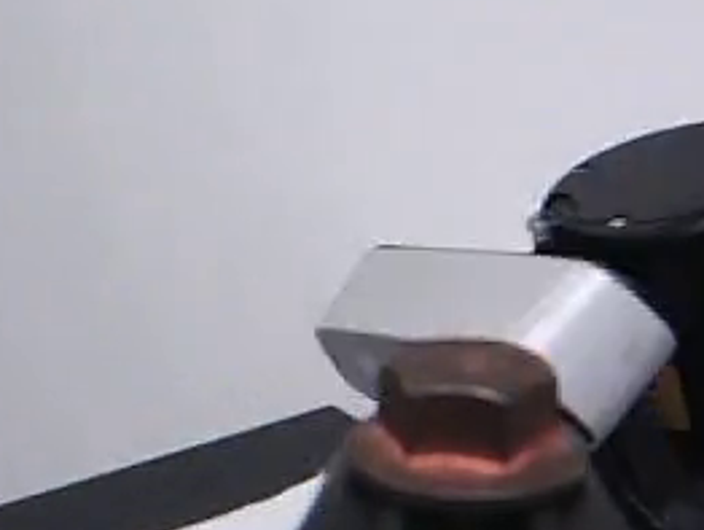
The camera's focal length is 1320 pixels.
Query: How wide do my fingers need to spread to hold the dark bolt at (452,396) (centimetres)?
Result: 1.4 cm
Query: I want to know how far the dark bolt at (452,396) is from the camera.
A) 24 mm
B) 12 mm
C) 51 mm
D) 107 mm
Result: D
